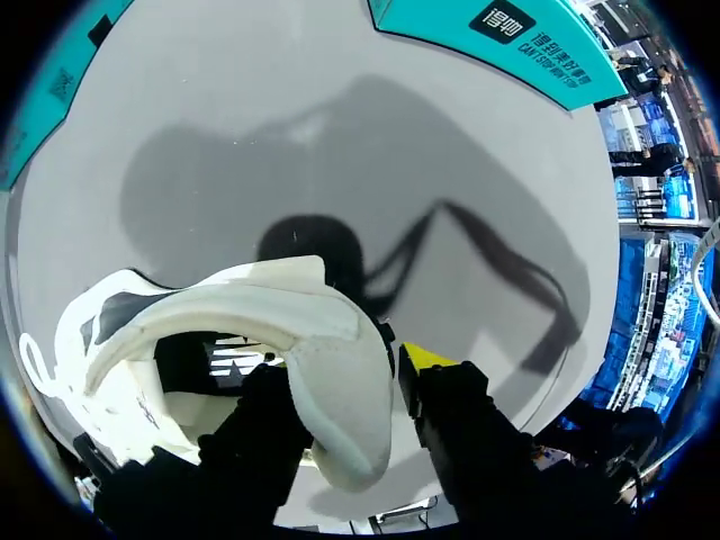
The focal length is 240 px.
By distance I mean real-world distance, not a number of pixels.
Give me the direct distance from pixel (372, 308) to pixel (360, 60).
About 20.6 cm.

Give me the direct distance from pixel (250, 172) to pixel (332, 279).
About 9.3 cm.

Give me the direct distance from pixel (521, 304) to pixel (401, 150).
About 19.8 cm.

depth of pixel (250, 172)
About 14.0 cm.

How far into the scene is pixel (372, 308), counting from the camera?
About 17.0 cm.

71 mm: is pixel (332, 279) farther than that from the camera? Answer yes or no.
Yes.

